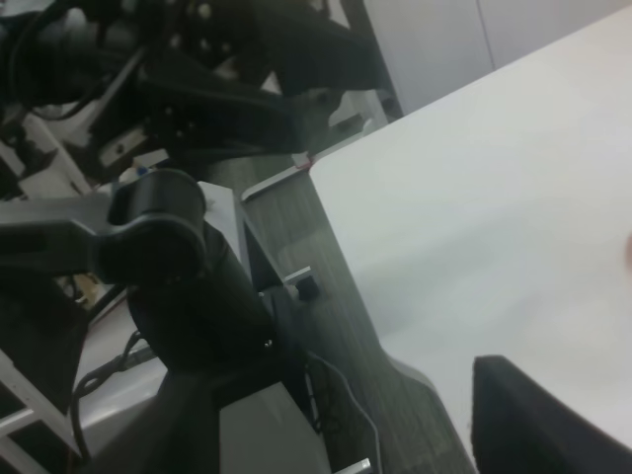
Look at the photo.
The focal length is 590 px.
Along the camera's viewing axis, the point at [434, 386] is 38.7 centimetres out.
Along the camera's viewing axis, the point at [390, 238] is 53.3 centimetres out.
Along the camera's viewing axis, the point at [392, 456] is 105.5 centimetres out.
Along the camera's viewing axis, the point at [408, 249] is 51.1 centimetres out.
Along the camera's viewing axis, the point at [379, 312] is 46.2 centimetres out.
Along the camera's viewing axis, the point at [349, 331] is 135.6 centimetres out.
